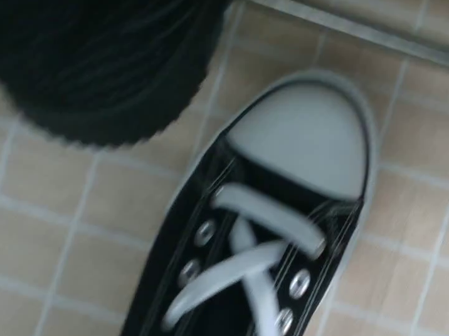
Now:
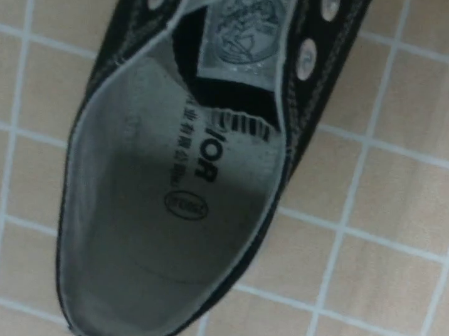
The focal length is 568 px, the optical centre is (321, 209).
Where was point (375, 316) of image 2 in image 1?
out of view
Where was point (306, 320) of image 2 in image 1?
out of view
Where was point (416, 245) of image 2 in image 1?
out of view
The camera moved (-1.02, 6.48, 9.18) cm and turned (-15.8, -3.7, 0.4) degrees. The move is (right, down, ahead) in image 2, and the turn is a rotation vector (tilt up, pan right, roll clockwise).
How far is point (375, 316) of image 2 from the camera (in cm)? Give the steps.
Match in image 1: out of view, so can't triangulate
Depth by eye ≈ 25.4 cm
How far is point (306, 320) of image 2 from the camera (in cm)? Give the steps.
Match in image 1: out of view, so can't triangulate
Depth by eye ≈ 25.7 cm
